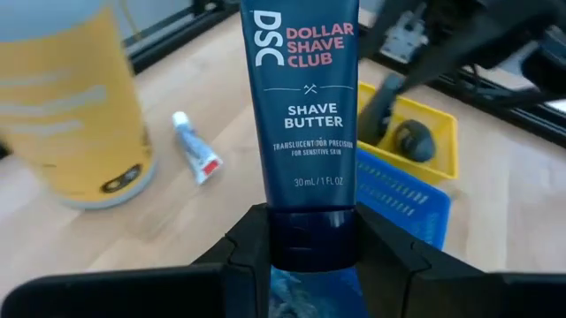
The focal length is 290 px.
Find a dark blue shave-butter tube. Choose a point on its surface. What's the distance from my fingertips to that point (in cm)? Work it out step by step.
Where the fingertips would meet: pixel (311, 212), depth: about 11.0 cm
Dark blue shave-butter tube: pixel (299, 31), depth: about 8.7 cm
Forward = object depth - fingertip depth = 8.7 - 11.0 = -2.3 cm
Right of the fingertips: about -0.6 cm
Down from the fingertips: about -5.9 cm
Straight-line distance = sqrt(forward^2 + right^2 + down^2) = sqrt((-2.3)^2 + (-0.6)^2 + (-5.9)^2) = 6.4 cm
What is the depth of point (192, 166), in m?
0.333
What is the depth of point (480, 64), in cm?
18.2
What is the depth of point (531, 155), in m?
0.450
